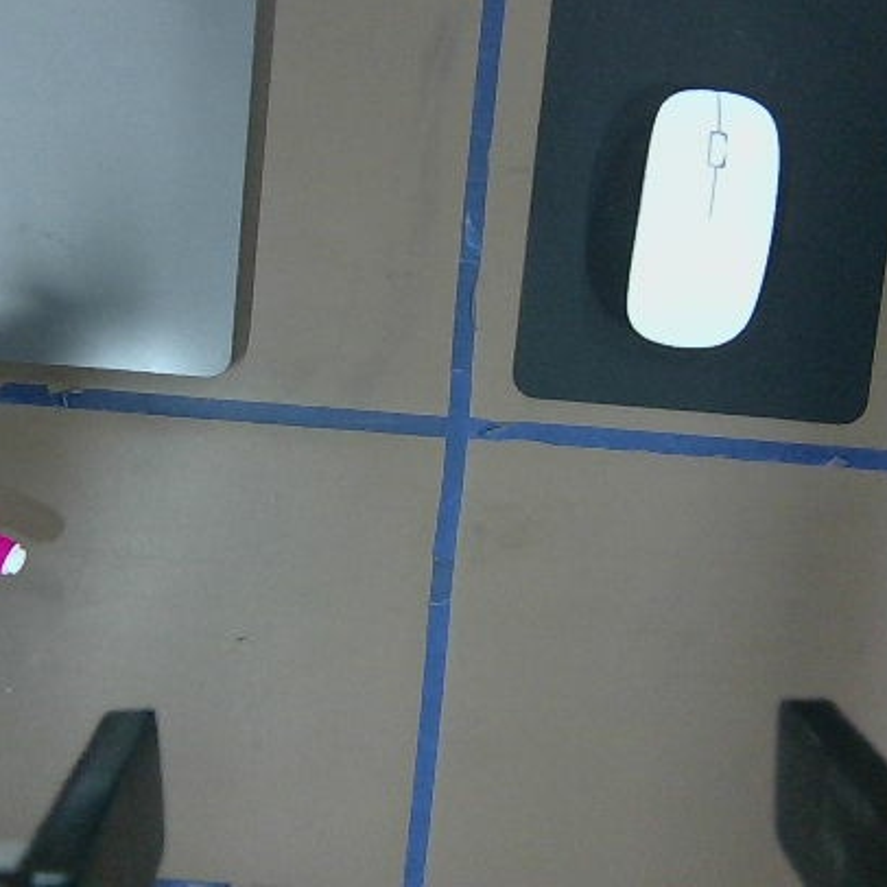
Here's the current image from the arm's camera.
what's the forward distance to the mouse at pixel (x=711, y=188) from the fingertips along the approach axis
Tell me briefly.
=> About 0.290 metres.
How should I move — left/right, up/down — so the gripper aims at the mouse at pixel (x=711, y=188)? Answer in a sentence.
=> Translate 0.127 metres to the right and 0.101 metres up.
